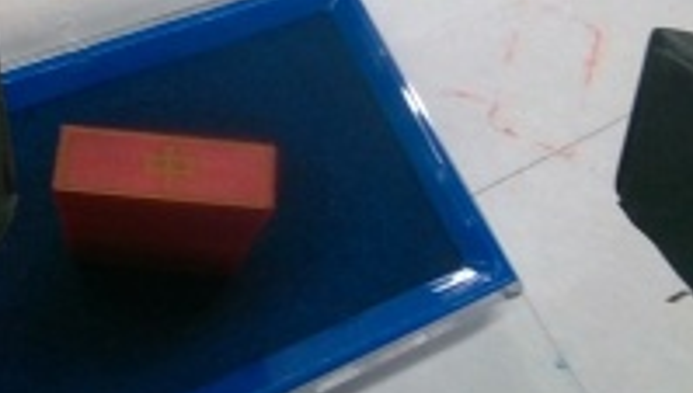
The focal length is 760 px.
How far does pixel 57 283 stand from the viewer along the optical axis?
0.142 m

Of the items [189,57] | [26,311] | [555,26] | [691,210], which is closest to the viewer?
[691,210]

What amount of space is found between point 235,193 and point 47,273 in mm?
45

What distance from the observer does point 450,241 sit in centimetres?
16.6

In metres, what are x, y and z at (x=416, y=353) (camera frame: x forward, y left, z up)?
(0.171, -0.015, -0.034)

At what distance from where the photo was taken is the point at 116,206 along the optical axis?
12.6 cm

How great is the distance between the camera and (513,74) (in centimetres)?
20.4

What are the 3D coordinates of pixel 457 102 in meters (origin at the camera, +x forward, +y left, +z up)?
(0.196, -0.028, 0.024)

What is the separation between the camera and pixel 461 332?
17.6 centimetres

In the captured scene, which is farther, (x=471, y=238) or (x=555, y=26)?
(x=555, y=26)

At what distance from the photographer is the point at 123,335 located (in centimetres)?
14.2

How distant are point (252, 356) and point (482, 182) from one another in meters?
0.075

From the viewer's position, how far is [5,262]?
0.462 feet

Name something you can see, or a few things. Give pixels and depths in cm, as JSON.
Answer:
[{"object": "red block", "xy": [161, 193], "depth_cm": 12.4}]

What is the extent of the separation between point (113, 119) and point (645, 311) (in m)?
0.132

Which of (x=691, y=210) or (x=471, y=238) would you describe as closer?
(x=691, y=210)

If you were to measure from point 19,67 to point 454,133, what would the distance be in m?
0.105

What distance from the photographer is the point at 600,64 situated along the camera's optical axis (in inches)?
8.35
